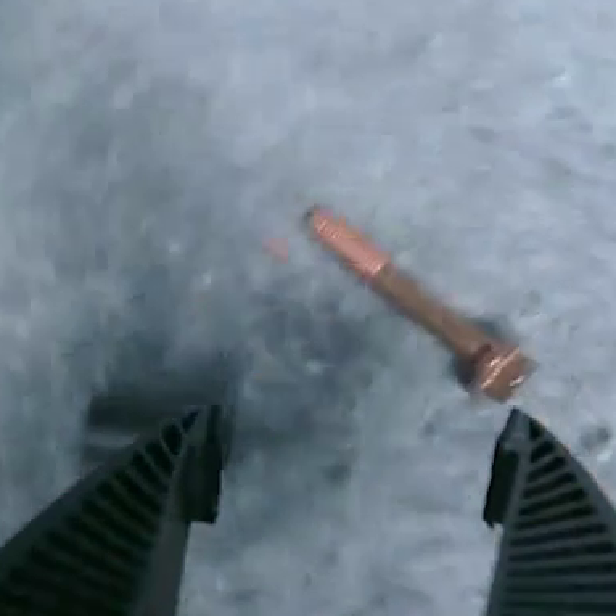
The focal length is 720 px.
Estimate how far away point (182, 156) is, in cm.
22.3
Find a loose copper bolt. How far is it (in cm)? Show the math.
Position in the image: (415, 304)
Opposite edges: (338, 217), (516, 389)
Size in the image = √((516 − 338)² + (389 − 217)²) = 248 px
True size ≈ 7.0 cm
Distance from the camera = focal length × true size ÷ size in the image = 720 × 7.0 ÷ 248 = 20.3 cm
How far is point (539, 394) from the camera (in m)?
0.190
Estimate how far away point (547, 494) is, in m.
0.103
